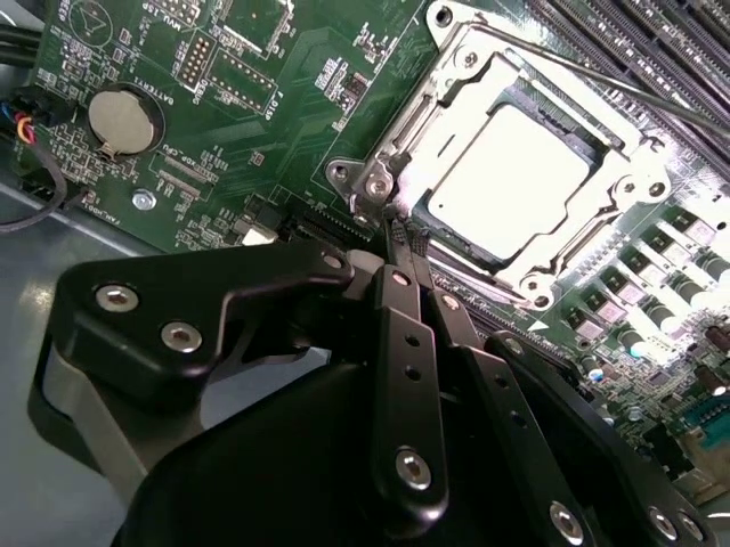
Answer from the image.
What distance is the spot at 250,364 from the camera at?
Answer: Approx. 4.1 in
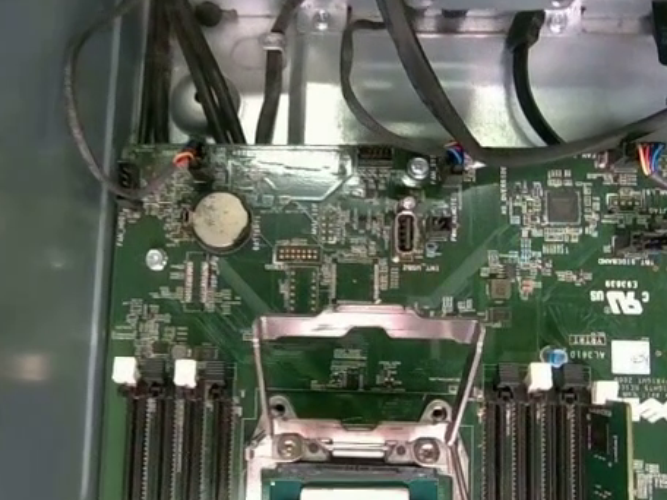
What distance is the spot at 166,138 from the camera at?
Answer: Approx. 9.2 in
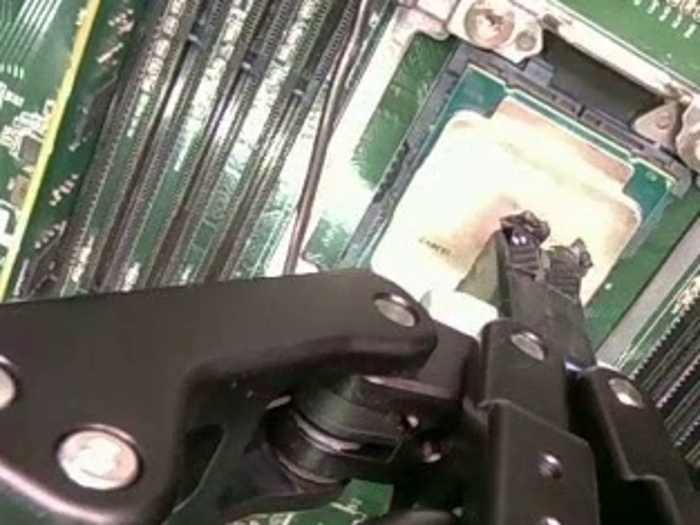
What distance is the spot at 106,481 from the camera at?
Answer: Approx. 2.8 in
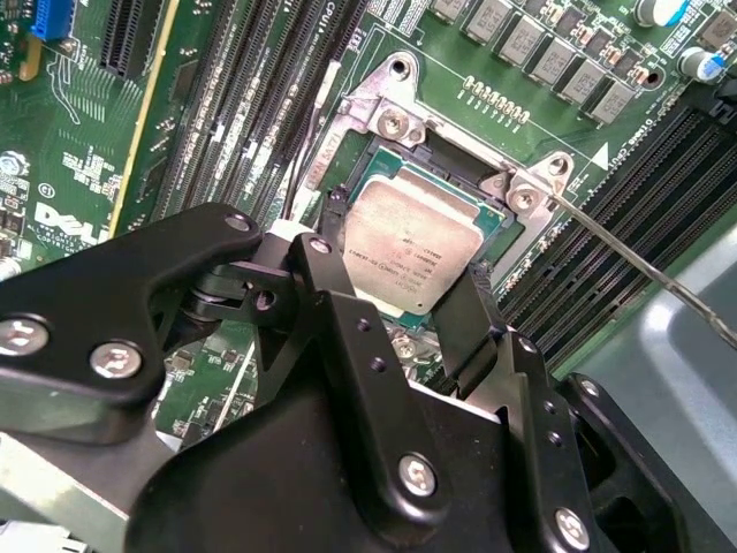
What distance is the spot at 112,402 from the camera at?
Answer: Approx. 2.3 in
